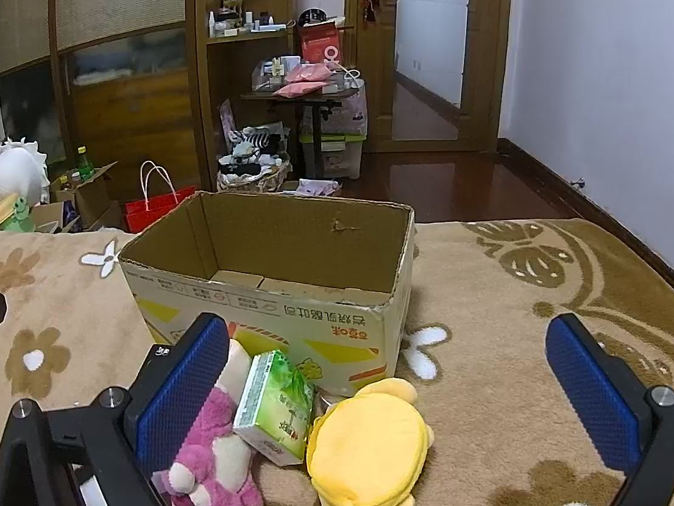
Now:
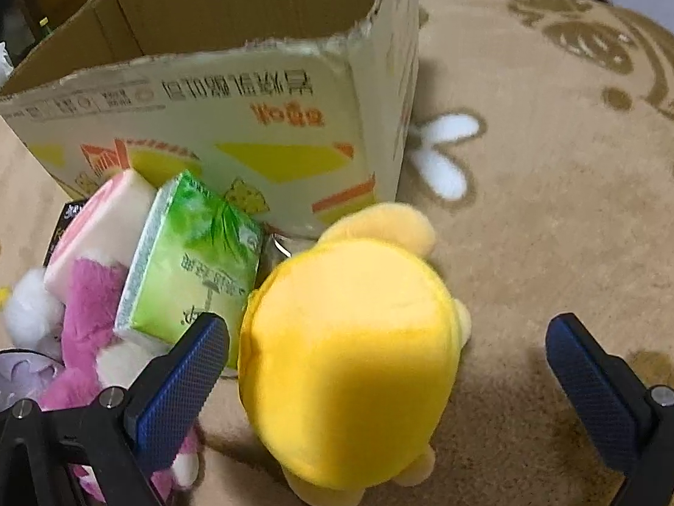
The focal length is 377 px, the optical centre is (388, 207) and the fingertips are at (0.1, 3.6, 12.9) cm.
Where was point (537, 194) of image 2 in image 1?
[480, 375]
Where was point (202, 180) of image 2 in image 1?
[287, 356]
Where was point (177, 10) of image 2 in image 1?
[248, 227]
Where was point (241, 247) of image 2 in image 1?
[305, 396]
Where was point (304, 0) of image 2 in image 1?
[340, 244]
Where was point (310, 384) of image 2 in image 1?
[352, 457]
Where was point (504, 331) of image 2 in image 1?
[456, 449]
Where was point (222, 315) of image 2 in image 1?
[296, 429]
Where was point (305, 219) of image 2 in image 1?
[343, 384]
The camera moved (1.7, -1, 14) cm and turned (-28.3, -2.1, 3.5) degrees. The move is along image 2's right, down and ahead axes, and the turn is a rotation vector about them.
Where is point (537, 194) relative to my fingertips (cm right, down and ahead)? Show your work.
Match in image 1: (480, 375)
Lens distortion: too large to triangulate
Estimated depth ≈ 18.9 cm
Right of the camera ≈ 7.9 cm
Down from the camera ≈ -0.7 cm
From the fingertips = (right, down, depth) − fingertips = (7.9, -0.7, 18.9) − (0.1, 3.6, 12.9) = (7.8, -4.3, 6.0) cm
Would the fingertips close on that exact spot? no
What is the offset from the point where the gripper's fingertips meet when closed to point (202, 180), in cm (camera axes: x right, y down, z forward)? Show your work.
Match in image 1: (287, 356)
Lens distortion: large, but it mostly cancels out here
Corrected for the turn = (287, 356) rotated by (28.3, 2.1, -3.5) degrees = (311, 167)
Disparity in x = 311 − 202 = 109 px
Pixels from centre = 311 − 388 = -77 px
Depth = (focal length × move right − pixels from centre × move ahead) / disparity = (377 × 1.7 − (-77) × 14) / 109 = (640.9 − (-1078)) / 109 = 1718.9 / 109 = 15.8 cm
Right of the camera ≈ -8.5 cm
Down from the camera ≈ -1.2 cm
From the fingertips = (right, down, depth) − fingertips = (-8.5, -1.2, 15.8) − (0.1, 3.6, 12.9) = (-8.6, -4.8, 2.9) cm
Would the fingertips close on that exact spot? no
